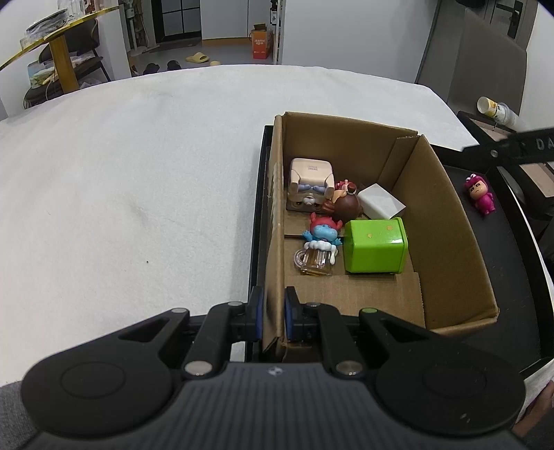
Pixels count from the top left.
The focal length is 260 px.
**Question:** Let me know the depth of point (225, 215).
**Answer:** 278 millimetres

**Question:** From where this photo was taken, how far away is point (162, 222)?
**Answer:** 270 millimetres

**Question:** Find the depth of point (78, 197).
**Answer:** 290 millimetres

**Question:** What's the camera's distance to point (205, 206)?
**Answer:** 285 millimetres

**Question:** Find the real distance, not the image one, between point (205, 206) and point (225, 215).
**Answer:** 28 millimetres

**Question:** Which is nearer to us in this shot, point (327, 216) or point (168, 89)?
**Answer:** Point (327, 216)

**Question:** If you measured straight from point (327, 216) to point (168, 89) with a ruler, what would you get?
**Answer:** 495 millimetres

**Question:** From where this photo was taken, how far away is point (91, 45)?
**Answer:** 951 millimetres

